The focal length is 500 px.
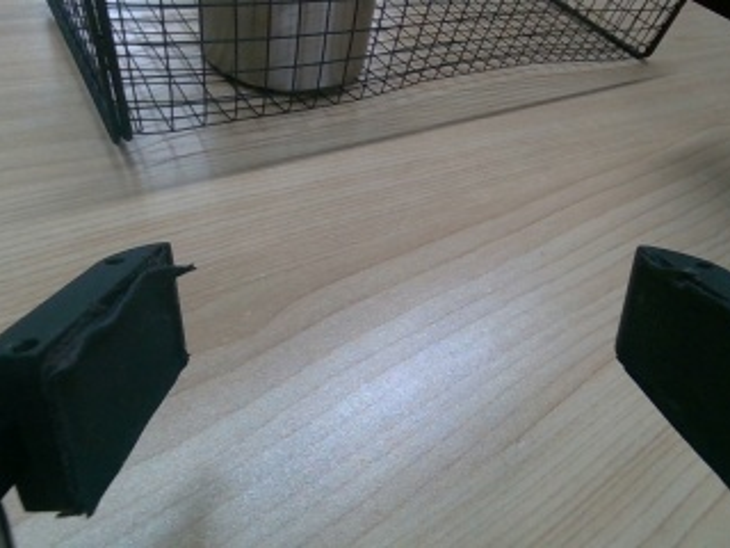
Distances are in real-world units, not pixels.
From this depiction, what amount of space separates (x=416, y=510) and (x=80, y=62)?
229 mm

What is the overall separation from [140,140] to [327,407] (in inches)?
5.50

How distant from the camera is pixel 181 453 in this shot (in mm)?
131

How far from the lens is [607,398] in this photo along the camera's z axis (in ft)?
0.54

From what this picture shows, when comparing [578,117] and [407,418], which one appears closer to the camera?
[407,418]

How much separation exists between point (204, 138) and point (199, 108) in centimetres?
2.2

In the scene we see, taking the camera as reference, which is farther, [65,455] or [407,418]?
[407,418]

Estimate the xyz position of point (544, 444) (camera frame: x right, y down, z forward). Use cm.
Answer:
(5.5, 5.2, 15.0)

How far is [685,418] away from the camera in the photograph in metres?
0.08

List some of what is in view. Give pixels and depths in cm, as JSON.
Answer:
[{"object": "basket", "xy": [149, 69], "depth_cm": 23.9}]

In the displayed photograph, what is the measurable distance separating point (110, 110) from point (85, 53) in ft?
0.20

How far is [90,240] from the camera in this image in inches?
6.68

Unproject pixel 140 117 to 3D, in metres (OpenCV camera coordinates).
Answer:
(-0.097, -0.068, 0.215)

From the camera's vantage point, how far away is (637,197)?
244 mm

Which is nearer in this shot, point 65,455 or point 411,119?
point 65,455

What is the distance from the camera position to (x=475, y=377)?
0.528 ft

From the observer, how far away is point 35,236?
0.548 ft

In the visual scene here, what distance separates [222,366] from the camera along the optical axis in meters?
0.15
